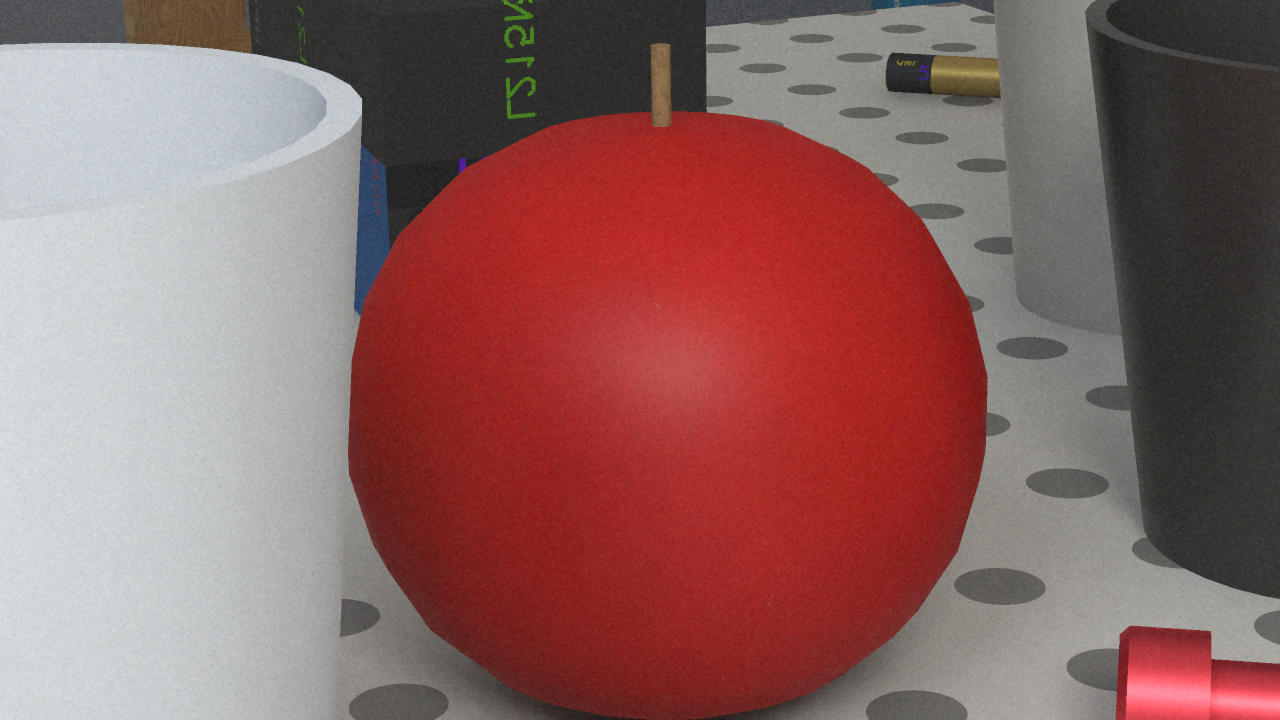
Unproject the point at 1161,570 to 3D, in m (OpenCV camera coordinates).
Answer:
(0.078, 0.031, 0.375)

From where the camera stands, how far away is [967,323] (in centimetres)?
31.8

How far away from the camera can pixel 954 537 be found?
1.046ft

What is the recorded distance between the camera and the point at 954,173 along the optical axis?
1.963 feet

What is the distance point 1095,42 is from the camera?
0.360 metres

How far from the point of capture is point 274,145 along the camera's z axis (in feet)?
0.751

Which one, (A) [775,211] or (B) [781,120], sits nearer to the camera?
(A) [775,211]

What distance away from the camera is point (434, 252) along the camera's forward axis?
0.309 metres

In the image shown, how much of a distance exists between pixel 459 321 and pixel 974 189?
0.303 metres

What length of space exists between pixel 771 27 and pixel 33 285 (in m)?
0.600

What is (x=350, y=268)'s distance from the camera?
0.211m

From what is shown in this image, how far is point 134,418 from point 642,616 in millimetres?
116

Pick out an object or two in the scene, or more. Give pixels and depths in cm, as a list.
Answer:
- battery (943, 75): 67.1 cm

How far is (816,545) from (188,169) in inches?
3.76

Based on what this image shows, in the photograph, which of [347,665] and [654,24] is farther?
[654,24]

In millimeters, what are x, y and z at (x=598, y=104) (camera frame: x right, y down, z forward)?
(-8, -48, 472)

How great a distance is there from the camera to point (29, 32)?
13.647 ft

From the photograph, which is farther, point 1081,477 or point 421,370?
point 1081,477
